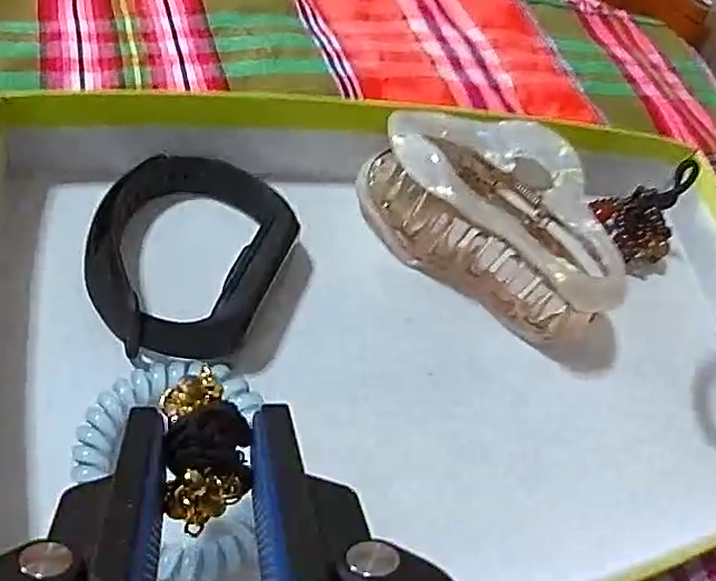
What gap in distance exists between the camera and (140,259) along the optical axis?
187mm

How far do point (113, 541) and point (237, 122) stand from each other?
0.145 m

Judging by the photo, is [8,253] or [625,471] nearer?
[8,253]

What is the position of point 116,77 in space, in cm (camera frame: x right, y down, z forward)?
(-8.3, -7.6, 22.2)

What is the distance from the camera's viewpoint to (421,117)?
208 millimetres

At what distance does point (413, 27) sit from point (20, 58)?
17.1 centimetres

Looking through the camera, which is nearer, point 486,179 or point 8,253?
point 8,253

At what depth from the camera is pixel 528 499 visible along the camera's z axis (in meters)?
0.191

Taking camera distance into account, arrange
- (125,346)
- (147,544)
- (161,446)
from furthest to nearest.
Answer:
(125,346) → (161,446) → (147,544)

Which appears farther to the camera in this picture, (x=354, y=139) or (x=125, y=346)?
(x=354, y=139)

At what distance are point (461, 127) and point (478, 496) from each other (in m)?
0.112

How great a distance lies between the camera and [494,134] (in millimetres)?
214

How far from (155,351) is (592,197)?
187mm

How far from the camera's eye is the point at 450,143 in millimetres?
207

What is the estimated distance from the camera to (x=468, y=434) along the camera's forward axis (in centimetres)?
19.5

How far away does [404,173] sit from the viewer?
0.201 m

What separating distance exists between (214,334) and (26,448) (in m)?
0.055

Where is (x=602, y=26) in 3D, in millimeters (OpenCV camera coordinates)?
(156, -155, 379)

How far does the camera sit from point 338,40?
0.270 m

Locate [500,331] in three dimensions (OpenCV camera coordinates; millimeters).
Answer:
(47, 13, 220)

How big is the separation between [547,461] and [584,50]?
243 mm

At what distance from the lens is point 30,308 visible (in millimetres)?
168

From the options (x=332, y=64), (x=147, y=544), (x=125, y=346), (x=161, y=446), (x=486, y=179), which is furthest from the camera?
(x=332, y=64)
